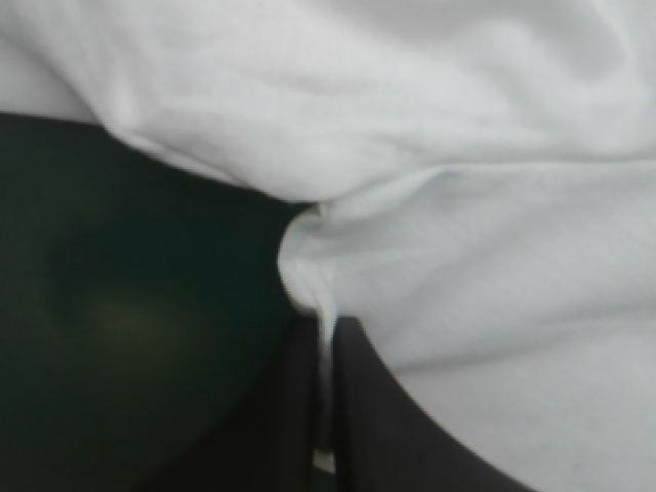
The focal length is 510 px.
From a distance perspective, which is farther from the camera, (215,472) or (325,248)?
(325,248)

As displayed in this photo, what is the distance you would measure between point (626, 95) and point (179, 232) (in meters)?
0.10

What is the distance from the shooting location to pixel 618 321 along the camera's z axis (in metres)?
0.13

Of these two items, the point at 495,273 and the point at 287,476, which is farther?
the point at 495,273

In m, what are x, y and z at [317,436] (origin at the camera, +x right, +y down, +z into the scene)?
(-0.002, 0.048, 0.113)

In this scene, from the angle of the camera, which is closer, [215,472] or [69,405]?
[215,472]

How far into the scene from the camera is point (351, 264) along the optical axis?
116 mm

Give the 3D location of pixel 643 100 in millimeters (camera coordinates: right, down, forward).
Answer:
(67, -25, 108)

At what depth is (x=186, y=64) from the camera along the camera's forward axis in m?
0.10

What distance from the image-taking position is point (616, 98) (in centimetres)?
10.7

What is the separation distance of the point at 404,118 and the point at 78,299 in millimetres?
78

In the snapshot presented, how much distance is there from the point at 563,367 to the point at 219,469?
3.85 inches

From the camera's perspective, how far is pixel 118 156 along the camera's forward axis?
101 mm

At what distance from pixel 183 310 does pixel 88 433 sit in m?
0.04

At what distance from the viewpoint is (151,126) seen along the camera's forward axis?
0.323 ft

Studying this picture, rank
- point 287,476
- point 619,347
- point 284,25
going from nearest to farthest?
point 287,476, point 284,25, point 619,347

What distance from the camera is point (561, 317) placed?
0.12 m

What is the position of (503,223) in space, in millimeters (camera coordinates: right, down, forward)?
(41, 1, 115)

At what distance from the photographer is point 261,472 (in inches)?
2.43

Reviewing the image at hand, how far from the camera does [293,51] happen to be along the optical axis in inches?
3.87

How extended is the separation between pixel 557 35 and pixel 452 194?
38 millimetres

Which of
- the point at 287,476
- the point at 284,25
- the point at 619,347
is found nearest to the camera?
the point at 287,476

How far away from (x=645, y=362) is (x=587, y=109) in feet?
0.22
